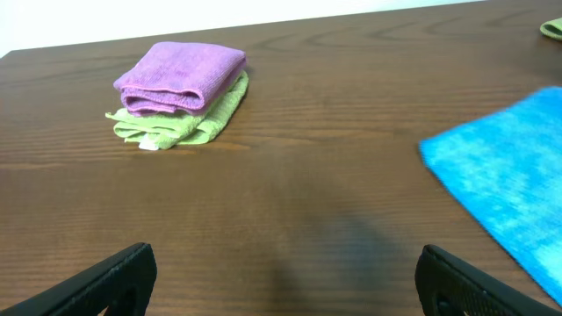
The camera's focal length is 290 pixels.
Measured from the camera's view, what's the offset of the lime-green cloth located at column 169, row 128 from the purple cloth located at column 184, row 73 in left/right, up/down and forward/back?
2 centimetres left / 6 centimetres down / 0 centimetres back
Horizontally speaking, would a leftward step take the gripper toward the blue cloth located at column 494, row 158?
no
If the camera-carrying gripper advances 11 centimetres, do the fingertips stop short of the point even with the blue cloth located at column 494, row 158?
yes
In the image, going from the purple cloth located at column 184, row 73 to the blue cloth located at column 494, row 158, is the direction up or down?
down
